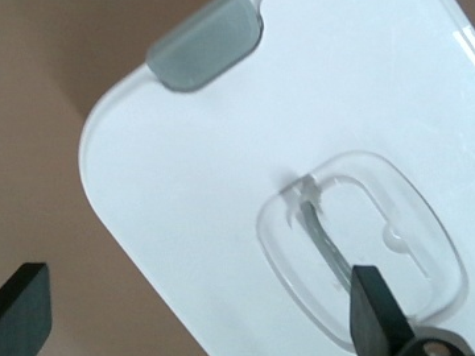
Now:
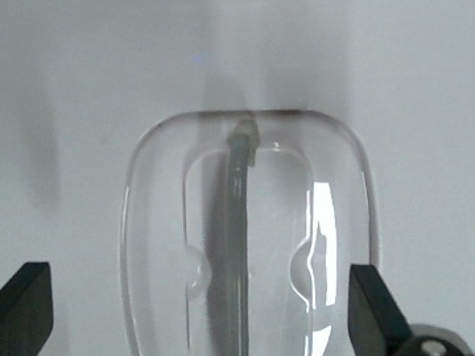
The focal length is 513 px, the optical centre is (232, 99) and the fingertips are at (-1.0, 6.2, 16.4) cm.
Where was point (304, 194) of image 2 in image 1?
[366, 199]
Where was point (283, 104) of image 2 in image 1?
[319, 162]
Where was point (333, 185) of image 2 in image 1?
[381, 184]
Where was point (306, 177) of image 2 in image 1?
[362, 189]
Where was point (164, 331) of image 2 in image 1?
[336, 313]
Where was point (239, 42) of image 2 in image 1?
[273, 145]
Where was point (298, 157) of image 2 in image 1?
[351, 181]
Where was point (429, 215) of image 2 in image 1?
[449, 169]
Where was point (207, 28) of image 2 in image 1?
[251, 148]
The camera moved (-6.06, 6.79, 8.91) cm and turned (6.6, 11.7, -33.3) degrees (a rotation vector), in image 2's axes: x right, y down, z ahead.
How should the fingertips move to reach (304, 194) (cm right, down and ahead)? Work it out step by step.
Match in image 1: (366, 199)
Lens distortion: small
Without the rotation = (366, 199) rotated by (-6.6, -11.7, 33.3) degrees = (172, 285)
Parallax in x = 172 - 304 = -132 px
Pixels from centre = 172 - 232 = -60 px
Depth = (focal length * move right - pixels from centre * move ahead) / parallax = (513 * (-6.06) - (-60) * 8.91) / (-132) = (-3108.78 - (-534.6)) / (-132) = -2574.18 / (-132) = 19.5 cm
Right of the camera = (x - centre x) * depth / focal length = (304 - 232) * 19.5 / 513 = 2.7 cm
Down from the camera = (y - centre y) * depth / focal length = (194 - 99) * 19.5 / 513 = 3.6 cm
Offset = (right, down, depth) - fingertips = (2.7, 3.6, 19.5) - (-1.0, 6.2, 16.4) = (3.7, -2.6, 3.1) cm
Would closing now pinch that exact spot? no
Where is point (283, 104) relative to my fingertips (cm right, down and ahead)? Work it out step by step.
Match in image 1: (319, 162)
Lens distortion: small
Without the rotation = (319, 162) rotated by (-6.6, -11.7, 33.3) degrees = (153, 228)
Parallax in x = 153 - 283 = -130 px
Pixels from centre = 153 - 232 = -79 px
Depth = (focal length * move right - pixels from centre * move ahead) / parallax = (513 * (-6.06) - (-79) * 8.91) / (-130) = (-3108.78 - (-703.89)) / (-130) = -2404.89 / (-130) = 18.5 cm
Right of the camera = (x - centre x) * depth / focal length = (283 - 232) * 18.5 / 513 = 1.8 cm
Down from the camera = (y - centre y) * depth / focal length = (104 - 99) * 18.5 / 513 = 0.2 cm
Offset = (right, down, depth) - fingertips = (1.8, 0.2, 18.5) - (-1.0, 6.2, 16.4) = (2.8, -6.0, 2.1) cm
Would closing now pinch that exact spot? no
